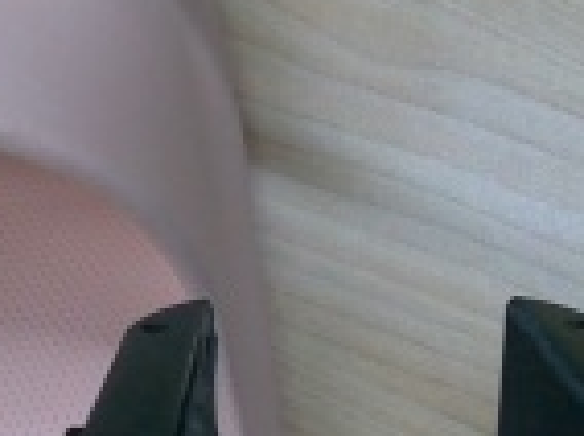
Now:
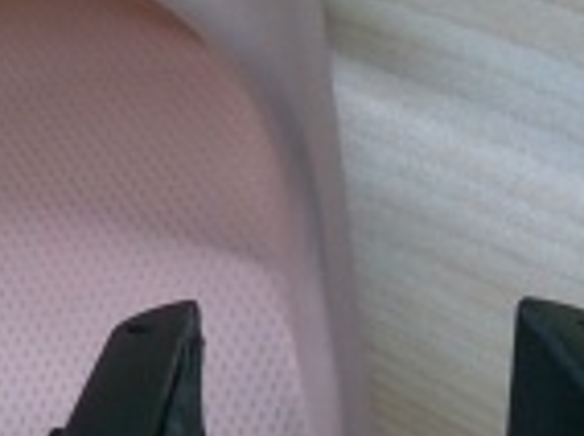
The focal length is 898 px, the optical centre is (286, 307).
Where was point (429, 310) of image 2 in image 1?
[345, 393]
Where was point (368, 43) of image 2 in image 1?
[288, 158]
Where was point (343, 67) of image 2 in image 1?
[265, 180]
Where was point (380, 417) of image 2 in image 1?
out of view
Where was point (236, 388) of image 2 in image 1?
out of view
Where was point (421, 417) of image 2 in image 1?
out of view
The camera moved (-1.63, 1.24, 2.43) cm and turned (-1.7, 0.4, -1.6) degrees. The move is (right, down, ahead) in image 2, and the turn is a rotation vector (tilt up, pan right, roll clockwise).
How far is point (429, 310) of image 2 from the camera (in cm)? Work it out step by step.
Same point in image 1: (345, 393)
Lens distortion: small
Without the rotation = (345, 393) rotated by (1.7, -0.4, 1.6) degrees = (337, 368)
Disparity in x = 337 - 429 = -92 px
Pixels from centre = 337 - 286 = 51 px
Depth = (focal length * move right - pixels from centre * move ahead) / disparity = (898 * (-1.63) - 51 * 2.43) / (-92) = (-1463.74 - 123.93) / (-92) = -1587.67 / (-92) = 17.3 cm
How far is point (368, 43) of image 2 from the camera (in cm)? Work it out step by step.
Same point in image 1: (288, 158)
Lens distortion: small
Without the rotation = (288, 158) rotated by (1.7, -0.4, 1.6) degrees = (286, 131)
Disparity in y = 131 - 43 = 88 px
Pixels from centre = 131 - 307 = -176 px
Depth = (focal length * move down - pixels from centre * move ahead) / disparity = (898 * 1.24 - (-176) * 2.43) / 88 = (1113.52 - (-427.68)) / 88 = 1541.2 / 88 = 17.5 cm
